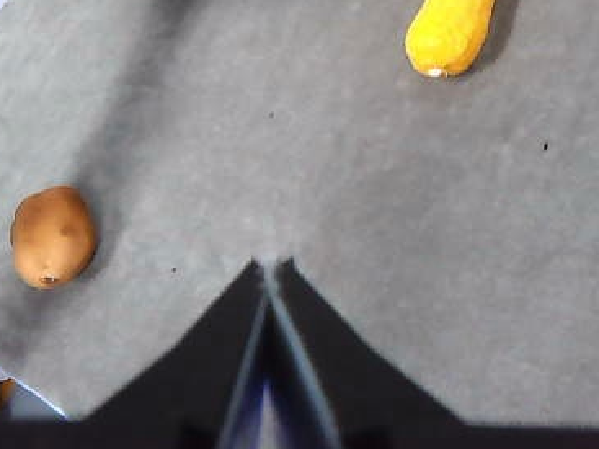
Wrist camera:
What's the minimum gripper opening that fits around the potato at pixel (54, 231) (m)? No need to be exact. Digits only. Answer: 0.06
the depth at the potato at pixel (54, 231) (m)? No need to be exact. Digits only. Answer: 0.57
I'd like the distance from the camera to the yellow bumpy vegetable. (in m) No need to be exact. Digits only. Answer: 0.44
